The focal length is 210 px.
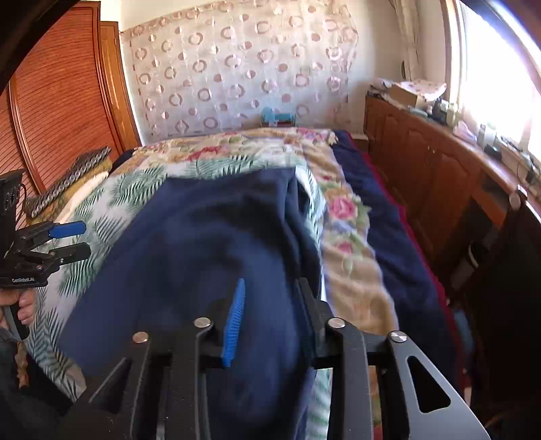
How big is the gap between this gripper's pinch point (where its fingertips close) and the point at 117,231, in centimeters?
26.2

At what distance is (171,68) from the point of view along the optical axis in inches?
55.42

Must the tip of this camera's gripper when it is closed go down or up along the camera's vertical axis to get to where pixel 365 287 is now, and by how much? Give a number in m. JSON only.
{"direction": "down", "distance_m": 0.089}

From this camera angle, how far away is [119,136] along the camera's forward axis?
1.067m

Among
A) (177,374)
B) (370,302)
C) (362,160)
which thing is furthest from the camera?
(362,160)

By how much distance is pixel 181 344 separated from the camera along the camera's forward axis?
0.219 feet

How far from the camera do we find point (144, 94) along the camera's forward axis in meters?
1.559

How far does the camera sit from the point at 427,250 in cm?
100.6

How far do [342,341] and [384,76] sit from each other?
227.3 cm

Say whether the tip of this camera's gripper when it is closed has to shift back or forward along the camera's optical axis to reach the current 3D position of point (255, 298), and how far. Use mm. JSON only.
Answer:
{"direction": "forward", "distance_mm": 24}

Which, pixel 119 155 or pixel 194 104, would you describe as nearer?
pixel 119 155

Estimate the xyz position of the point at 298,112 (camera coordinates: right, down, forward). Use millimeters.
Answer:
(278, -1108, 1735)

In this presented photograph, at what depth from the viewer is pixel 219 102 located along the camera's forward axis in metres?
1.704

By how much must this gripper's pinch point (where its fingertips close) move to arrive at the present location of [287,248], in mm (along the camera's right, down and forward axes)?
(14, -22, 46)

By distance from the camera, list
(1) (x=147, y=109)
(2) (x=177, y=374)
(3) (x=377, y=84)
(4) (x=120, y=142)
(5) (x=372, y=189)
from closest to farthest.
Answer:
(2) (x=177, y=374) → (5) (x=372, y=189) → (4) (x=120, y=142) → (3) (x=377, y=84) → (1) (x=147, y=109)

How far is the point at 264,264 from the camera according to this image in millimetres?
173

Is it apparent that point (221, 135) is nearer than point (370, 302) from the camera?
No

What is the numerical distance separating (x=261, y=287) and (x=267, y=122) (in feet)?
6.061

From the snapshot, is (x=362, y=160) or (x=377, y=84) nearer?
(x=362, y=160)

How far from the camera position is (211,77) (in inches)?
59.88

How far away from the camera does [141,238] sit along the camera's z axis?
0.779 ft

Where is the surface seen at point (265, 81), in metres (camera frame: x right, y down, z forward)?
(-0.034, -1.365, 1.569)

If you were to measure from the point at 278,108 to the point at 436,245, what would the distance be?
1.714 m

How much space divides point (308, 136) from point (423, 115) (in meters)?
0.843

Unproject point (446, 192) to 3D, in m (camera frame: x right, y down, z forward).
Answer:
(0.931, -0.203, 0.799)

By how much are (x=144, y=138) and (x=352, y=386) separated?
2613 mm

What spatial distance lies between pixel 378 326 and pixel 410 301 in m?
0.100
